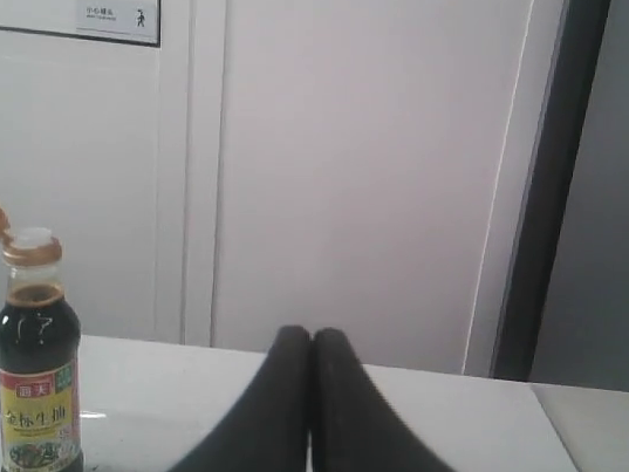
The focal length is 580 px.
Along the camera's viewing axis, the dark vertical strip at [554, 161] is 106.5 centimetres out.
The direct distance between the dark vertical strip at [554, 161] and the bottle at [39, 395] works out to 92.9 centimetres.
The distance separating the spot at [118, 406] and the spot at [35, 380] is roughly 20.2 centimetres.
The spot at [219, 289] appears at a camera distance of 120.6 centimetres.
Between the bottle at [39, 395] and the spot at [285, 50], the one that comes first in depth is the bottle at [39, 395].
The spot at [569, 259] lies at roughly 105.7 centimetres from the camera.
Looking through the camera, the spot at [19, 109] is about 112.7 centimetres away.
